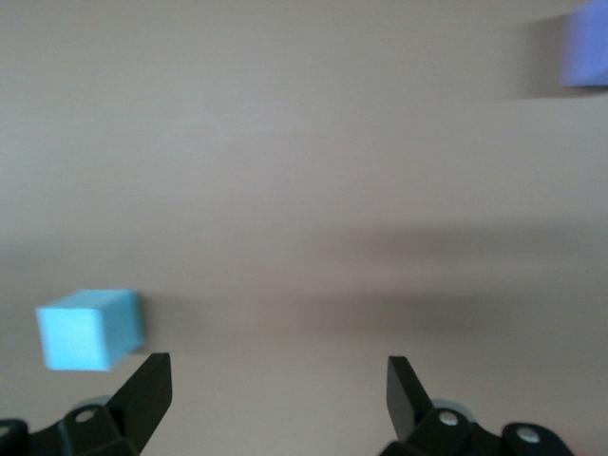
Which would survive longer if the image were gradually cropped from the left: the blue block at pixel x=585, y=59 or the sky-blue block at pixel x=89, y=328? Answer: the blue block
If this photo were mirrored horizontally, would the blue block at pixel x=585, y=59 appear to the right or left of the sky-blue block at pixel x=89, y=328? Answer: left
